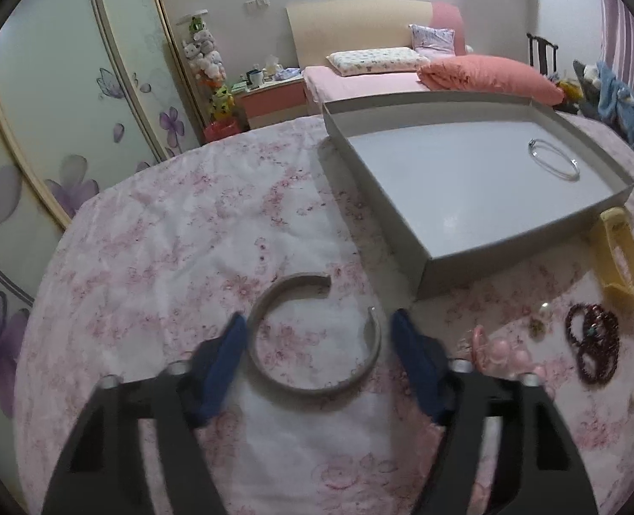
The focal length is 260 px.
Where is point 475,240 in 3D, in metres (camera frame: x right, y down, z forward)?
(0.099, -0.010, 0.142)

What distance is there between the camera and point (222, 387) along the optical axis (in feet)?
0.271

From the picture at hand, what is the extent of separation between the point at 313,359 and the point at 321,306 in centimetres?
2.9

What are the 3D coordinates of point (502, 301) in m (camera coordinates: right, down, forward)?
(0.102, 0.025, 0.116)

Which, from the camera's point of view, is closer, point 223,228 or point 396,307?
point 396,307

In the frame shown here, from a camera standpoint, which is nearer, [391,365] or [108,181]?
[391,365]

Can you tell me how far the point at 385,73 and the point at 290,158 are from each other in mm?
1608

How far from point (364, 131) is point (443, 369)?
232mm

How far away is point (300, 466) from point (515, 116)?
1.399 ft

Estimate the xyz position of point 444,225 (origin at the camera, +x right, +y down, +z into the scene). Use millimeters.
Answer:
(82, -21, 153)

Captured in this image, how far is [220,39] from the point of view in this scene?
52.11 inches

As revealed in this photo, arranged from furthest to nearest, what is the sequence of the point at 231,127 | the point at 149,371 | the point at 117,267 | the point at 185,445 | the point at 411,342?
the point at 231,127 → the point at 117,267 → the point at 149,371 → the point at 411,342 → the point at 185,445

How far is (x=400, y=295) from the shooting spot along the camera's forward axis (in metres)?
0.131

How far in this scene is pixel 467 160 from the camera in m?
0.193

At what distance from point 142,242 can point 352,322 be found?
19.4cm

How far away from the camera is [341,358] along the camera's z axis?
0.116 metres

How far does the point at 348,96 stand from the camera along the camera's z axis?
1.110m

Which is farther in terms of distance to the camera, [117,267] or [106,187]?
[106,187]

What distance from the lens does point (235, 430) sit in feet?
0.326

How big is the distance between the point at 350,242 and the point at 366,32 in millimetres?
2108

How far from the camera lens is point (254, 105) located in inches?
60.40

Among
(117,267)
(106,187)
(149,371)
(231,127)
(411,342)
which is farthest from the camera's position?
(231,127)

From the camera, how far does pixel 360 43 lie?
1.456 metres
